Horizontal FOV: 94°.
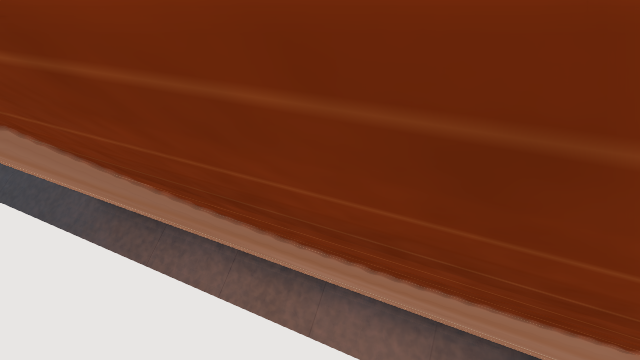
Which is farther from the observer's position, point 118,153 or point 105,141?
point 118,153

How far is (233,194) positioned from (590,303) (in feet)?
1.69

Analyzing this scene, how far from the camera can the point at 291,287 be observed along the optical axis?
1726mm

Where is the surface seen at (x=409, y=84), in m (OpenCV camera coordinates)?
(0.036, -0.038, 0.120)

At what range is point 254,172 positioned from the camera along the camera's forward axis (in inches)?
12.90

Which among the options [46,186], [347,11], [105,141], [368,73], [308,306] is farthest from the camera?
[46,186]

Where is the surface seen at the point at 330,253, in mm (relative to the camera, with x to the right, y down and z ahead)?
(32, 224, 917)

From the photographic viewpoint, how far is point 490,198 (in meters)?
0.19

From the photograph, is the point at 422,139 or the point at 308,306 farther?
the point at 308,306

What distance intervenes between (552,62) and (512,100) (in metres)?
0.02

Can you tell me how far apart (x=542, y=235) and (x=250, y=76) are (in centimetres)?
22.8

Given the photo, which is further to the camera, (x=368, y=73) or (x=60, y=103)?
(x=60, y=103)

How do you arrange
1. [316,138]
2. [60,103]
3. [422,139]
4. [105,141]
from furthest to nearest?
[105,141] > [60,103] > [316,138] > [422,139]

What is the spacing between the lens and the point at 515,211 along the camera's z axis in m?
0.20

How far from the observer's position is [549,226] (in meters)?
0.20

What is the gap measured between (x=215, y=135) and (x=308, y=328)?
1.60 meters

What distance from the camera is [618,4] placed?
0.234ft

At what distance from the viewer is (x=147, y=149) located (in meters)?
0.40

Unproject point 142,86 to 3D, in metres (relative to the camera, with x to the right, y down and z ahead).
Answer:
(-0.125, -0.066, 0.212)

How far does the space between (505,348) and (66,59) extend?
5.895 ft

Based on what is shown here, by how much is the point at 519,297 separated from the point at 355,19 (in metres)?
0.57

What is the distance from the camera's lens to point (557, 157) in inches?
5.16

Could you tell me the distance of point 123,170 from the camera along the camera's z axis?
72.1 cm
